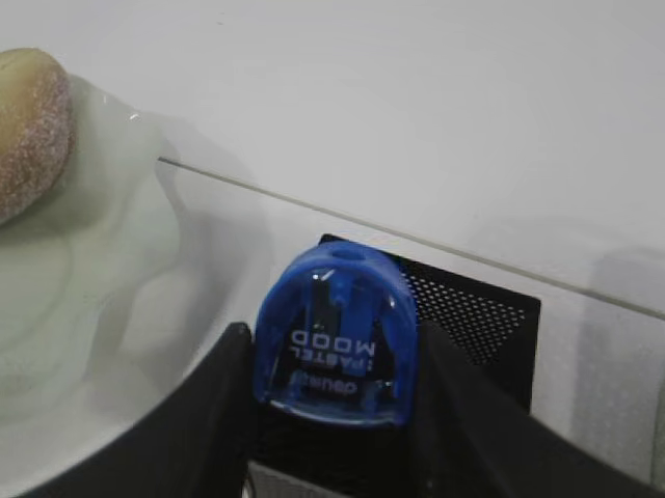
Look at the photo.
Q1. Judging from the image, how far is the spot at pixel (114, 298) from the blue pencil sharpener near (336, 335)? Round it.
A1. 8 inches.

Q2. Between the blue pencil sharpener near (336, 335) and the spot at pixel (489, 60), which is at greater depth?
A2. The spot at pixel (489, 60).

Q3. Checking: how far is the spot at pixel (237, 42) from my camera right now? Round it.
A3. 16 inches.

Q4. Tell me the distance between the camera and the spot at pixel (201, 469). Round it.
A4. 3 inches.

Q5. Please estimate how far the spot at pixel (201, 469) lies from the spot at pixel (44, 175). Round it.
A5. 9 inches.

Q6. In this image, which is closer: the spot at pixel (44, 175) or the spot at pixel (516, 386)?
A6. The spot at pixel (516, 386).

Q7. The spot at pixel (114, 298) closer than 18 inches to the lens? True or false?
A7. True.

